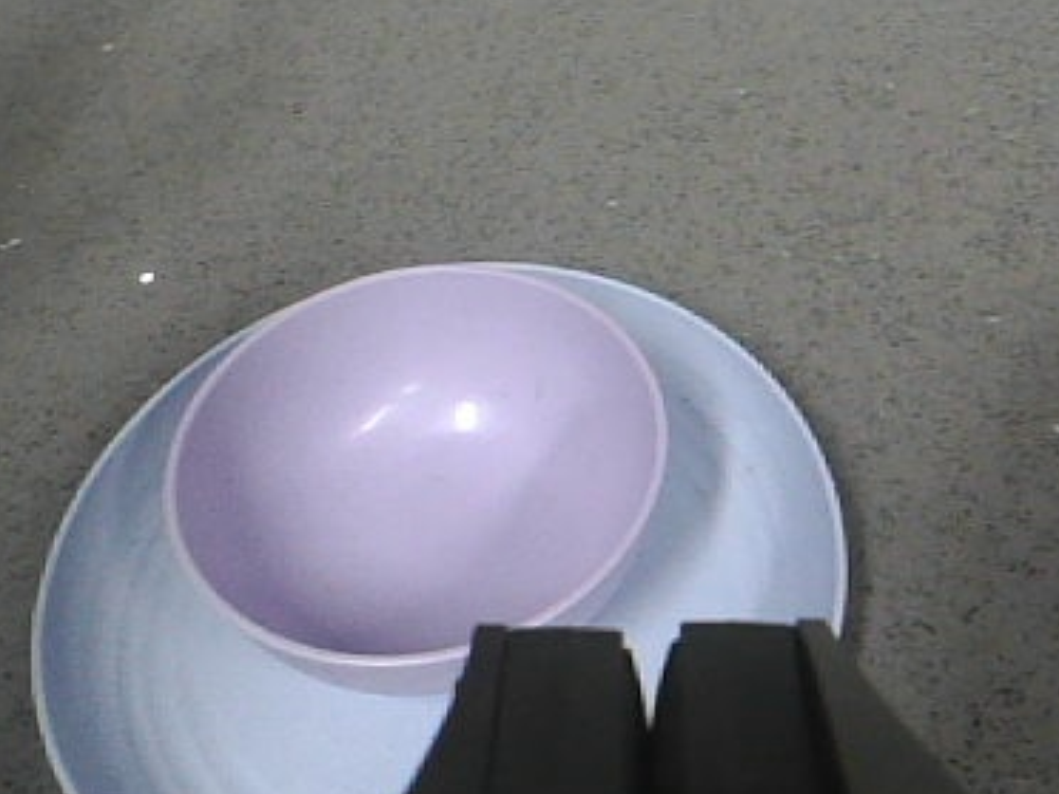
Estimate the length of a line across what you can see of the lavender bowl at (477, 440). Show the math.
True size ≈ 13.2 cm
Edge pixels: (198, 581), (641, 359)
Size in pixels = √((641 - 198)² + (581 - 359)²) = 496 px
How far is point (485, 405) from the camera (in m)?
0.43
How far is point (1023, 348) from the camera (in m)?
0.47
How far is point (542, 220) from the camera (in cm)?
52.5
